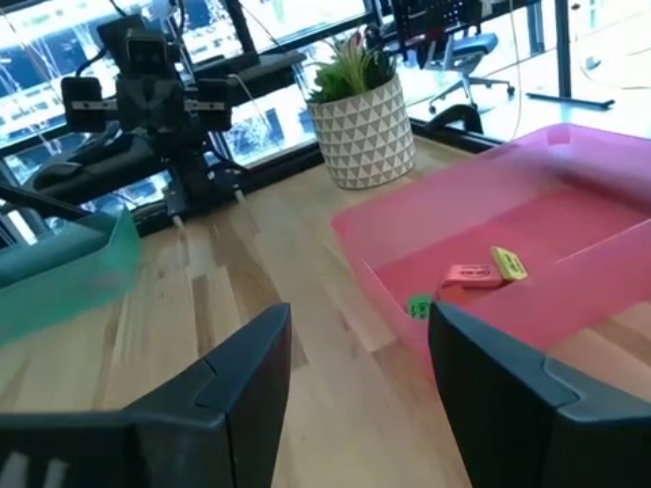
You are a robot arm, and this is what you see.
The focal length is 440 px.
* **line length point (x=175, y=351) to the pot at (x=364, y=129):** 0.353 m
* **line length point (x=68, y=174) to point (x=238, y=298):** 0.784 m
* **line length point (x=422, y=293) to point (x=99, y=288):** 0.397 m
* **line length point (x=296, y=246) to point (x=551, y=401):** 0.475 m
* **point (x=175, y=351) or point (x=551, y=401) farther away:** Point (x=175, y=351)
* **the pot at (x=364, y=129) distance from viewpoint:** 0.574 m
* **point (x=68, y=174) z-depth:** 1.020 m
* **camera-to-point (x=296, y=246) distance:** 0.532 m
